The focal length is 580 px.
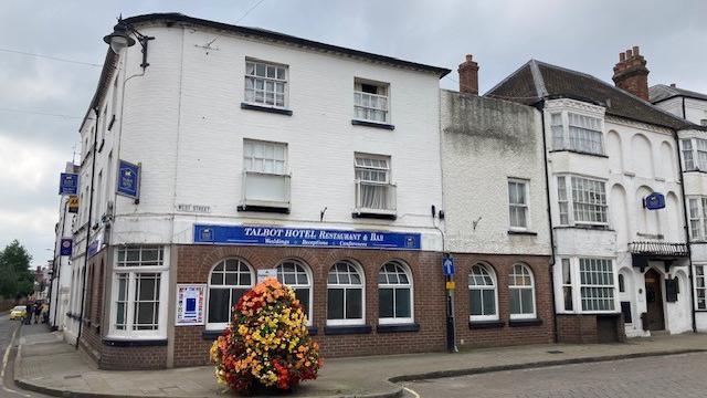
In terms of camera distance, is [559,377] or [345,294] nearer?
[559,377]

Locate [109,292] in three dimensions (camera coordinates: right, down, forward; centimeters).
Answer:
(-622, 238, 1483)

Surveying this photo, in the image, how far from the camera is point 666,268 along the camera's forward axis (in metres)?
23.0

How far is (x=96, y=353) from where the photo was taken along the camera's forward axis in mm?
15852

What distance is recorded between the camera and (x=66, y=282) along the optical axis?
2914 centimetres

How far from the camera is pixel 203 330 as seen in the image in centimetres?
1459

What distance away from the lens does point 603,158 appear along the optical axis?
70.1 feet

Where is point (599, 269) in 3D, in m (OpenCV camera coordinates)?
(8.61, 2.46, 20.33)

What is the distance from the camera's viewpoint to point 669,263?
75.8ft

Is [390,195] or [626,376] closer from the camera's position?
[626,376]

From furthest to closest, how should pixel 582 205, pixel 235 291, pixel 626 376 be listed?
pixel 582 205 → pixel 235 291 → pixel 626 376

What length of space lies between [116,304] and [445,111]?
1152 cm

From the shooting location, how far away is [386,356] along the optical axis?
1653cm

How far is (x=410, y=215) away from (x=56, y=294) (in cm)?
2621

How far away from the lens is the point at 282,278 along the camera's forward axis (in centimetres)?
1589

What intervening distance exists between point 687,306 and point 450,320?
11924mm

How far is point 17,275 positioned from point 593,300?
78600 millimetres

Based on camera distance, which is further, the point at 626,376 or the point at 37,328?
the point at 37,328

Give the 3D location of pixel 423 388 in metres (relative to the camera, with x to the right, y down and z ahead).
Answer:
(1.43, 3.86, 11.81)

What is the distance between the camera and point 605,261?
2058 cm

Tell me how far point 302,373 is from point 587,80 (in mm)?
20866

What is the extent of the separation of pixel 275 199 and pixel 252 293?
569 centimetres

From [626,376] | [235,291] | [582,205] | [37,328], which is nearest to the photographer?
[626,376]
